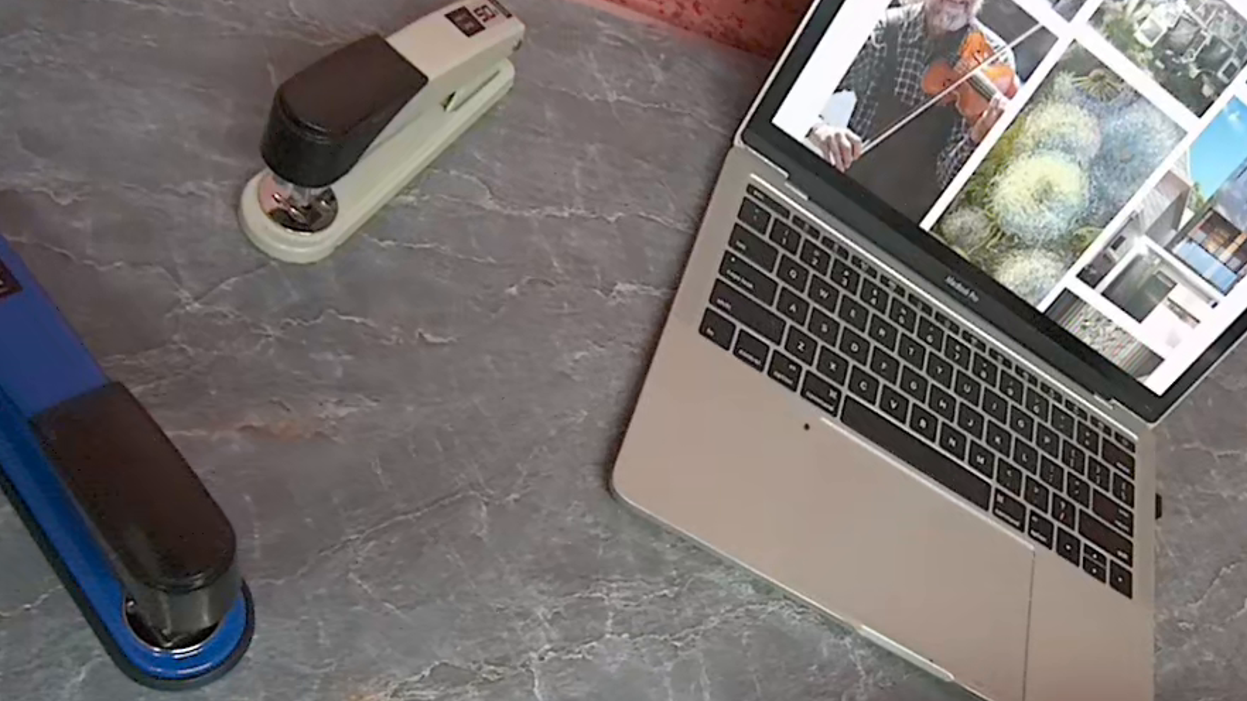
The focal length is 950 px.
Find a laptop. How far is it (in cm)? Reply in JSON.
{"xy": [1072, 127], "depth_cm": 48.9}
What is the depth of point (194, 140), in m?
0.367
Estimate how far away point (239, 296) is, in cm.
35.2
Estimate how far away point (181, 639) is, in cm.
29.2
